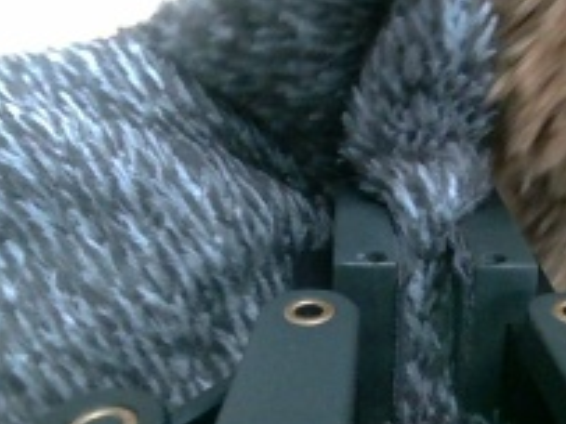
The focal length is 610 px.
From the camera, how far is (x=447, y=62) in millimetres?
100

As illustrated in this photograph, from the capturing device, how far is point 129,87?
0.440 feet

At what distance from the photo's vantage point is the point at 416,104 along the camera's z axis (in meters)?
0.101

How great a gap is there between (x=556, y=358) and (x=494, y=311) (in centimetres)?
1.7

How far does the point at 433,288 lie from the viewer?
3.56 inches

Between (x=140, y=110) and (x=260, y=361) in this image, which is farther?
(x=140, y=110)

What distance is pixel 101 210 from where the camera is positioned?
0.124 m

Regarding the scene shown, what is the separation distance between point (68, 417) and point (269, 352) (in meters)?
0.022

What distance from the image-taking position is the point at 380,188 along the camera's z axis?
102mm

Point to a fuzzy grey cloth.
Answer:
(29, 244)

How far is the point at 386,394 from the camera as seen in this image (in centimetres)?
8.5

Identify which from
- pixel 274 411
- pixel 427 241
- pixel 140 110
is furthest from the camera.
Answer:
pixel 140 110

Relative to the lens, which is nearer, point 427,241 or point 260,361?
point 260,361

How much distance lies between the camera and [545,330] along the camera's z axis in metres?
0.066

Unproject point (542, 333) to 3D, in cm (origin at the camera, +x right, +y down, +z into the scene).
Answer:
(3.0, 1.4, 6.6)

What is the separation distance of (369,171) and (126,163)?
0.171 ft

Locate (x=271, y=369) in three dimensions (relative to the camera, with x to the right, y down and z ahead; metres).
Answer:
(-0.001, 0.017, 0.066)
